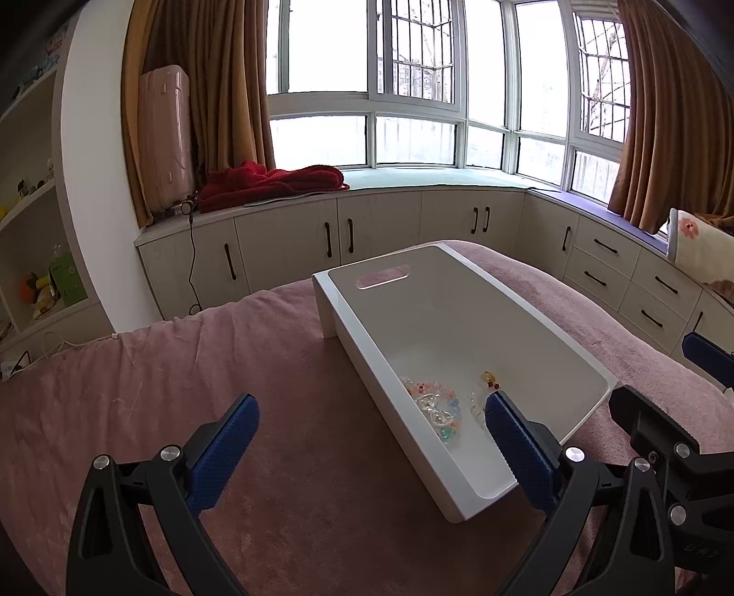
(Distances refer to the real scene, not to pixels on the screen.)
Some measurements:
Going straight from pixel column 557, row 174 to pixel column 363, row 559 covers 2.25 m.
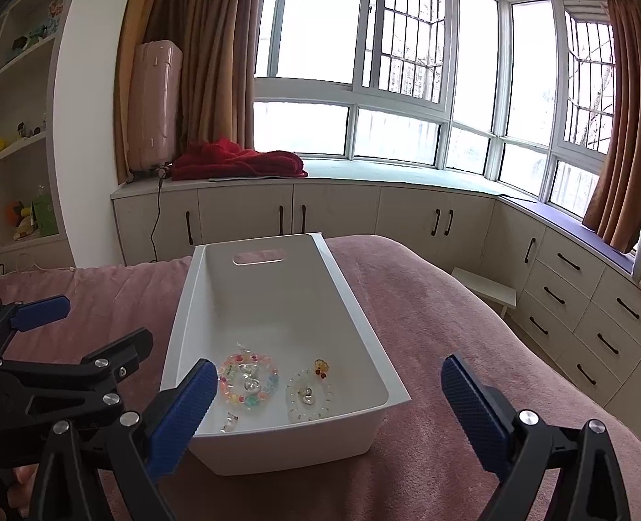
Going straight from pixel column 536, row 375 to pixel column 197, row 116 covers 1.42 m.
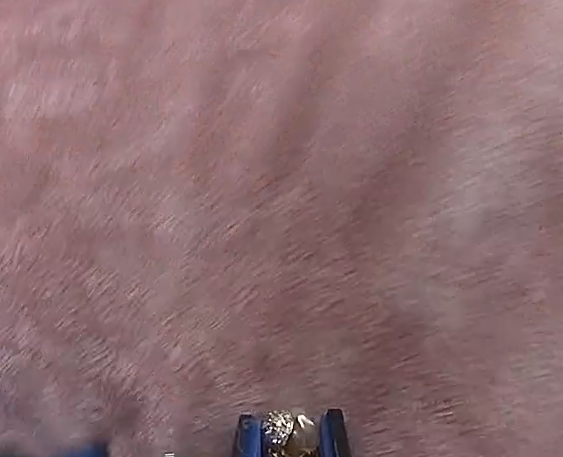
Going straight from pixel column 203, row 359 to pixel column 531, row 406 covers 0.08 m.
